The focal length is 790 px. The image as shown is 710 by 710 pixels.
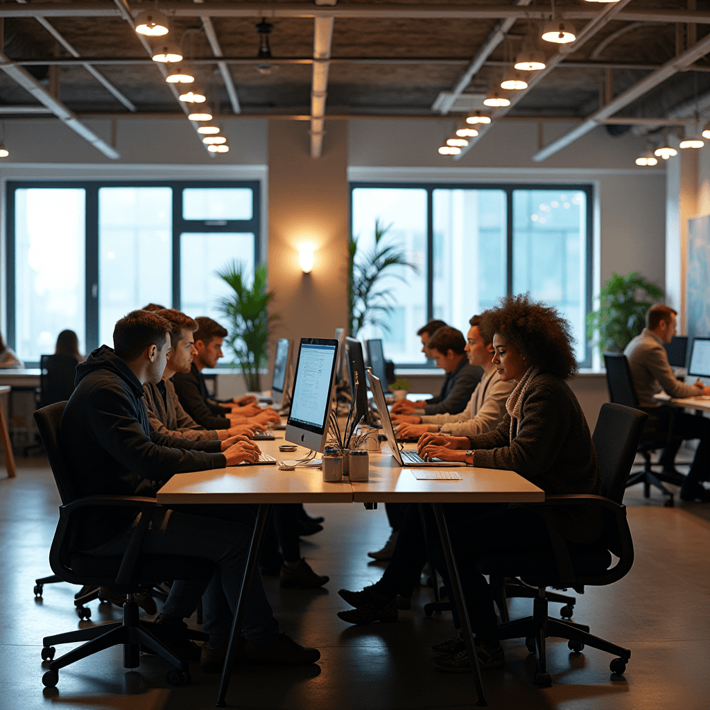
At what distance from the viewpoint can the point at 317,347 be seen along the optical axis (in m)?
3.33

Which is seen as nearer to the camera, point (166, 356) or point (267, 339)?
point (166, 356)

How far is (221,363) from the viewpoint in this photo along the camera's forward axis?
32.1 feet

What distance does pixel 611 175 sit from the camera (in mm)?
9938

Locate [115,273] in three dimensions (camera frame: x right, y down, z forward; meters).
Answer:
(-2.99, -1.02, 9.91)

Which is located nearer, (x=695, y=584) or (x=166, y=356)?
(x=166, y=356)

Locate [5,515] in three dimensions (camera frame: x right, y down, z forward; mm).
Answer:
(-2420, 1110, 5488)

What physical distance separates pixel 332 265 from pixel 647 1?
4.24 m

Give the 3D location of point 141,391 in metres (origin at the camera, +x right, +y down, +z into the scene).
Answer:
(-0.78, 0.13, 2.88)

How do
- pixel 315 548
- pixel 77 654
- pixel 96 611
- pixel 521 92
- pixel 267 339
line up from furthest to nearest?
pixel 267 339
pixel 521 92
pixel 315 548
pixel 96 611
pixel 77 654

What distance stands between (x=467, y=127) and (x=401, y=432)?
403cm

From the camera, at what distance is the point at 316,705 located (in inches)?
105

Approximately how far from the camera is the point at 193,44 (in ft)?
23.3

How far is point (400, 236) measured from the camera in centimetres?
1005

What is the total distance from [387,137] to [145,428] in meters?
7.22

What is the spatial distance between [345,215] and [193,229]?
2.08m

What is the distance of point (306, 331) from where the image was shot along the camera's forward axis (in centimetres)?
912

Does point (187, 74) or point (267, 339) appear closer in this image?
point (187, 74)

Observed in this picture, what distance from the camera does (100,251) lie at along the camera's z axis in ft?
32.5

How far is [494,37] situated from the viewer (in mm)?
6344

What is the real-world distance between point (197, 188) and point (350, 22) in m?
3.88

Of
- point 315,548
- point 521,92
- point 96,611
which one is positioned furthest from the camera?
point 521,92

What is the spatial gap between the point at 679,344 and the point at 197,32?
18.0 feet
